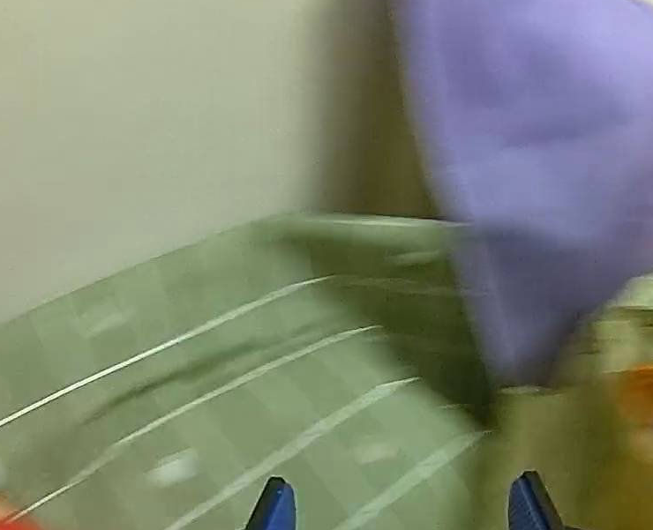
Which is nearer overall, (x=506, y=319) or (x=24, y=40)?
(x=24, y=40)

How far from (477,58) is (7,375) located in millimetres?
306

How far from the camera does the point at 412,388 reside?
0.312 m

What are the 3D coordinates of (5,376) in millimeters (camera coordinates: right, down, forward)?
(-159, 47, 230)

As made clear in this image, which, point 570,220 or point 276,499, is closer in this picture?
point 276,499

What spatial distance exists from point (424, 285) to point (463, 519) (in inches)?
5.53

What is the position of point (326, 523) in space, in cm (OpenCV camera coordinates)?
(-0.2, 12.6, 24.6)

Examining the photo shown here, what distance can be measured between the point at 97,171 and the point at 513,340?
0.828 feet

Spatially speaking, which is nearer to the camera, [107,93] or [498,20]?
[107,93]

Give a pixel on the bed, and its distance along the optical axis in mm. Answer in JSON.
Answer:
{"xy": [264, 414], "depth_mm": 277}

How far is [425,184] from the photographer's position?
0.318 meters

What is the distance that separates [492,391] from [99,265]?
24.0cm

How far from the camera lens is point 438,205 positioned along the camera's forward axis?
1.025 feet

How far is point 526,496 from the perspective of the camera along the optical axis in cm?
9.3

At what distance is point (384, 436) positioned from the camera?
278mm

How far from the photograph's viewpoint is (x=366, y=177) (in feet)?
1.225

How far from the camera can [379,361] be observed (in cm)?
32.2

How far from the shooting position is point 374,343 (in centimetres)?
33.8
